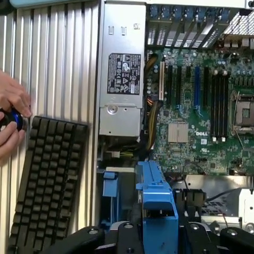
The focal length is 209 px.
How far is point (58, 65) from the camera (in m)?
0.493
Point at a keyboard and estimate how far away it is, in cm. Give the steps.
Location: (47, 185)
Edge pixels: (20, 183), (74, 193)
Apparent size = sqrt((74 - 20)^2 + (193 - 183)^2) = 55 px
Physical size: about 12.2 cm
Depth = focal length * physical size / apparent size = 209 * 12.2 / 55 = 46.4 cm
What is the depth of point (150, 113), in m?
0.394
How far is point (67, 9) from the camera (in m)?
0.497
